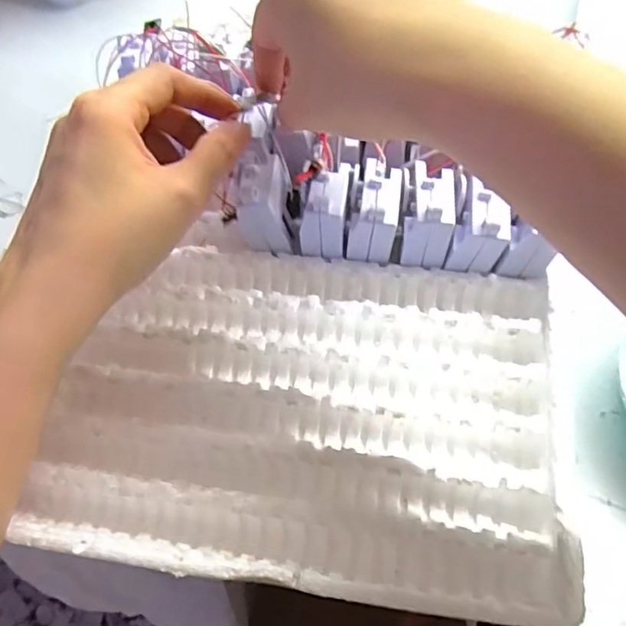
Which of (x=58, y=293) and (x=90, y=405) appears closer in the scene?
(x=58, y=293)

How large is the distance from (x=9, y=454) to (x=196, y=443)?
0.259ft

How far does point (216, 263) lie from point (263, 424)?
0.318ft

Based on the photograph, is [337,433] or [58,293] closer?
[58,293]

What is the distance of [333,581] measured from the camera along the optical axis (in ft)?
0.713

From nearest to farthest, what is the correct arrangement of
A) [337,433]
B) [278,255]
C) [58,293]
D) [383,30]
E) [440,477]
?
[383,30] < [58,293] < [440,477] < [337,433] < [278,255]

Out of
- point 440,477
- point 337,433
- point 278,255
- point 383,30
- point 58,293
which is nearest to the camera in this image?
point 383,30

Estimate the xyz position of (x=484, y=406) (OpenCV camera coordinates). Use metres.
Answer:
(0.085, 0.047, 0.268)

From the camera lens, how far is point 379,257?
29.0 centimetres

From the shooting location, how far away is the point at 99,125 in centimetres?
21.9

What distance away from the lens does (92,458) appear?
0.276 m

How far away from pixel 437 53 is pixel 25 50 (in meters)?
0.437

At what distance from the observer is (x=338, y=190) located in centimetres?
27.4

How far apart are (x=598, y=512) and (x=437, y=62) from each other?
0.211 metres

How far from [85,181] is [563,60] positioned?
0.177 m

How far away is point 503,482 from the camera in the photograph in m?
0.236

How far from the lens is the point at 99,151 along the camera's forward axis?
22.0cm

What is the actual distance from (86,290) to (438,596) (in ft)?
0.617

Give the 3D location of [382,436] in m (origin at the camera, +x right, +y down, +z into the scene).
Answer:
(0.034, 0.061, 0.264)

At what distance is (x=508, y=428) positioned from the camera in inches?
9.82

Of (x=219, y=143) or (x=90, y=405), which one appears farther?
(x=90, y=405)

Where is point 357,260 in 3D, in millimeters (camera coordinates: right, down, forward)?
(25, -29, 295)

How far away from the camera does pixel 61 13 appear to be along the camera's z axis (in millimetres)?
488
